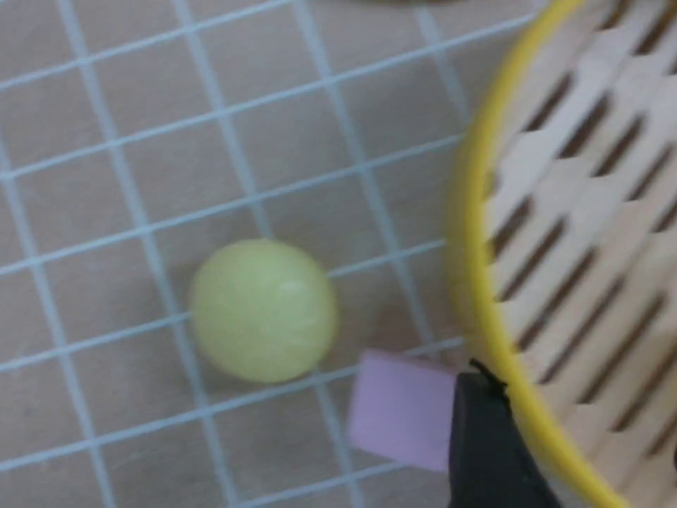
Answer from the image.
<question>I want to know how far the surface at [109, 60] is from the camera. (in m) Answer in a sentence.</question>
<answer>The distance between the lens and the surface at [109, 60] is 0.274 metres.</answer>
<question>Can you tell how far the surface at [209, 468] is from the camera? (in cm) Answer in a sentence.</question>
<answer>From the lens, the surface at [209, 468] is about 25.4 centimetres away.</answer>
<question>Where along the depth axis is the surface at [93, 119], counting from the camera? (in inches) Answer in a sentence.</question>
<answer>The surface at [93, 119] lies at roughly 10.7 inches from the camera.</answer>
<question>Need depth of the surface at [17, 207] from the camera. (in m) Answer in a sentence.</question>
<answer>The estimated depth of the surface at [17, 207] from the camera is 0.269 metres.</answer>
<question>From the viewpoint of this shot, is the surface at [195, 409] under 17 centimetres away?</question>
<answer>No</answer>
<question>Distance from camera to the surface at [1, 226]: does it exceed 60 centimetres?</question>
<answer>No</answer>
